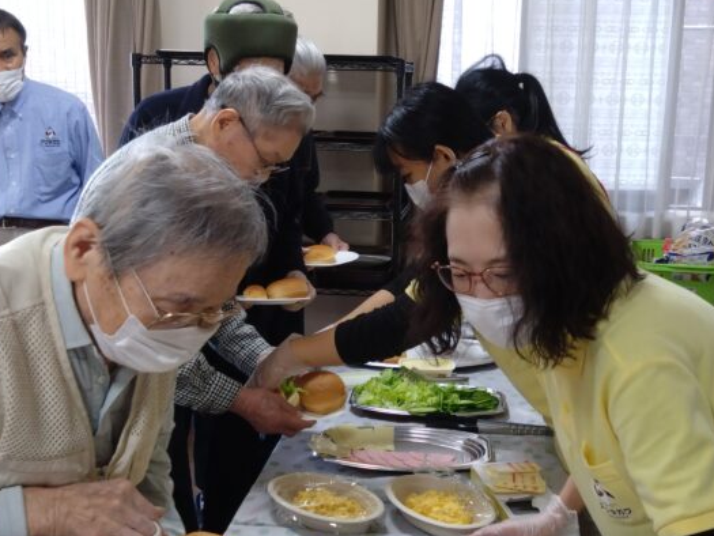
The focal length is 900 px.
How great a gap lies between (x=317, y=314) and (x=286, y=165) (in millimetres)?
2440

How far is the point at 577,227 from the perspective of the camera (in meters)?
1.16

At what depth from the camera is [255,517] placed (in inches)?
66.1

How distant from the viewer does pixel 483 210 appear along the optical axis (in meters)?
1.20

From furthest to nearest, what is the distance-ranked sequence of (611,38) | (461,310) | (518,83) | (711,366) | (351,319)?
(611,38)
(518,83)
(351,319)
(461,310)
(711,366)

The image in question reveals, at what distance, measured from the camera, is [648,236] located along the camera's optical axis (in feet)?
15.1

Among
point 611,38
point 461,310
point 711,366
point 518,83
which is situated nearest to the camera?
point 711,366

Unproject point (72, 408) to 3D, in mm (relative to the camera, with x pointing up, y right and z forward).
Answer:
(-181, -364, 1176)

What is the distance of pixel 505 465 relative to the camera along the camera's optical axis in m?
1.84

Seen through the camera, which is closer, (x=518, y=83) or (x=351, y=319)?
(x=351, y=319)

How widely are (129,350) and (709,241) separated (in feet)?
10.1

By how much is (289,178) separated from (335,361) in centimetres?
72

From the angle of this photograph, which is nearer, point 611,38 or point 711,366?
point 711,366

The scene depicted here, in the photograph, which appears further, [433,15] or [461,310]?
[433,15]

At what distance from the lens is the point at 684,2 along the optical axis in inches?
171

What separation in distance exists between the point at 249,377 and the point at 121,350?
0.93 metres

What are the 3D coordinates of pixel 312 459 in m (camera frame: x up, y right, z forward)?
(-0.41, -0.10, 1.95)

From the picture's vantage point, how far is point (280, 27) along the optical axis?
8.28 ft

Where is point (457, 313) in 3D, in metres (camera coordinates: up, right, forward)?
(-0.08, 0.17, 1.52)

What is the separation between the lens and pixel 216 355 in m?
2.17

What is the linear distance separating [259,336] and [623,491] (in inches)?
44.7

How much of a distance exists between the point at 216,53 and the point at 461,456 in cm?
131

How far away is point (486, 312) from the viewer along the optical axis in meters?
1.29
